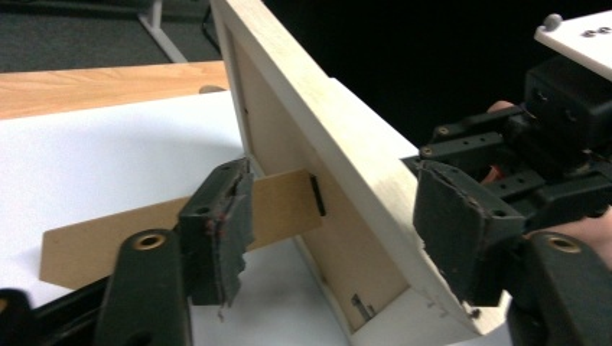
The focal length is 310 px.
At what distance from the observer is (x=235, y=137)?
0.388 metres

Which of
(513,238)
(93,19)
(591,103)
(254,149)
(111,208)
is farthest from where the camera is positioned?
(93,19)

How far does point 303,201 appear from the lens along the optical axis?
0.208 meters

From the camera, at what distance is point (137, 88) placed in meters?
0.409

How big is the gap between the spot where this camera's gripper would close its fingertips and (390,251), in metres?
0.048

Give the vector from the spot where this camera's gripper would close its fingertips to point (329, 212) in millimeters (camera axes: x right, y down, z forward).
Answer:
(6, 19, 99)

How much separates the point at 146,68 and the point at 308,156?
0.359 metres

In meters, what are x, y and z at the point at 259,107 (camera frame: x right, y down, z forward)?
(-0.039, -0.055, 0.261)

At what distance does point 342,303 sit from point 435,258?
0.607 feet

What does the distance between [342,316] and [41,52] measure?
1572 mm

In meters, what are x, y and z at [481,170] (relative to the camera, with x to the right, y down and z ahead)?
(0.112, -0.002, 0.199)

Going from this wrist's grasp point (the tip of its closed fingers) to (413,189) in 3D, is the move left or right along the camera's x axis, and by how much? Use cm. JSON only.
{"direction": "right", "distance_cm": 3.7}

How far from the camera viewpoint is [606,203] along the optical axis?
15.8 cm

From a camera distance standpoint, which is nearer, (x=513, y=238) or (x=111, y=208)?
(x=513, y=238)

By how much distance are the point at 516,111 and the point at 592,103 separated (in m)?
0.050

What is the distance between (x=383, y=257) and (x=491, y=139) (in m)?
0.094

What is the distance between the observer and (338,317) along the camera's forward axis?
270 mm

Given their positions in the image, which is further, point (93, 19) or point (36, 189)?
point (93, 19)

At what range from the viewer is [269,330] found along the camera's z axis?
0.810 ft

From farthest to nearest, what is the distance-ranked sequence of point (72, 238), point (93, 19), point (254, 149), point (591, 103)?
point (93, 19), point (254, 149), point (72, 238), point (591, 103)

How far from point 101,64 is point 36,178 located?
4.400ft

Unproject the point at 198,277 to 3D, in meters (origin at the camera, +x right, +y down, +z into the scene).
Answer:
(-0.025, 0.025, 0.074)

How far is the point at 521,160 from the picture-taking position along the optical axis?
17.4cm

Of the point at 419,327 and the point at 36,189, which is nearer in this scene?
the point at 419,327

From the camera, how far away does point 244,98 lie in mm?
289

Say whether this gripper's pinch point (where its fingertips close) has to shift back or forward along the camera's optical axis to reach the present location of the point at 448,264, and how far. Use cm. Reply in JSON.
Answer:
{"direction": "back", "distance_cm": 2.8}

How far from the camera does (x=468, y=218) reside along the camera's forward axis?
76 millimetres
